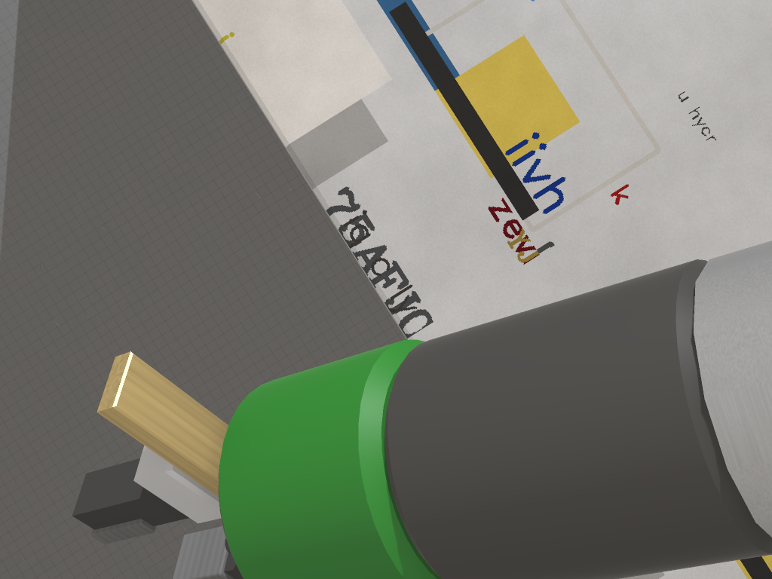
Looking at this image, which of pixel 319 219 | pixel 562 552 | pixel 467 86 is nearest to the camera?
pixel 562 552

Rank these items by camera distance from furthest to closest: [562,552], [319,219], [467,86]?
1. [319,219]
2. [467,86]
3. [562,552]

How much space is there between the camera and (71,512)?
55.03 inches

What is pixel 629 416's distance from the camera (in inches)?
8.64

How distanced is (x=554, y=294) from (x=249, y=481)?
9.82 inches

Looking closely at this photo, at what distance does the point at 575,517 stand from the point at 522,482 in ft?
0.040

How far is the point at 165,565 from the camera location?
4.577 ft

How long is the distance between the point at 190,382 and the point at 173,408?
1.149 meters

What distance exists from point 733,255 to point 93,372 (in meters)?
1.247

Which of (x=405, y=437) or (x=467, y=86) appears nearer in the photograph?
(x=405, y=437)

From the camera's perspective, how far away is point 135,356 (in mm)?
267

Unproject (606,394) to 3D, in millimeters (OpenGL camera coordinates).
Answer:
(41, -20, -223)

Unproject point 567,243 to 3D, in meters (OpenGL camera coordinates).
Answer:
(0.075, 0.019, -0.493)

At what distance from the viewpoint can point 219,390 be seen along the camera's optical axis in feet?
4.607

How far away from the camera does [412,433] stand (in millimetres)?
247

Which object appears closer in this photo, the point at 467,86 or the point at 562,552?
the point at 562,552

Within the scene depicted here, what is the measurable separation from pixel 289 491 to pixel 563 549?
62mm

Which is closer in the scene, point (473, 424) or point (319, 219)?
point (473, 424)

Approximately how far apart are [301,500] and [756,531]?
95 mm

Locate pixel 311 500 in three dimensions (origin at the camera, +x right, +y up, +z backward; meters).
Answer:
(-0.016, -0.045, -0.257)

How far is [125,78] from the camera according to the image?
4.663 feet

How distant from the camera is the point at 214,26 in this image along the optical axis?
49.8 centimetres

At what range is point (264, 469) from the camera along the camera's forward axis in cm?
26.6
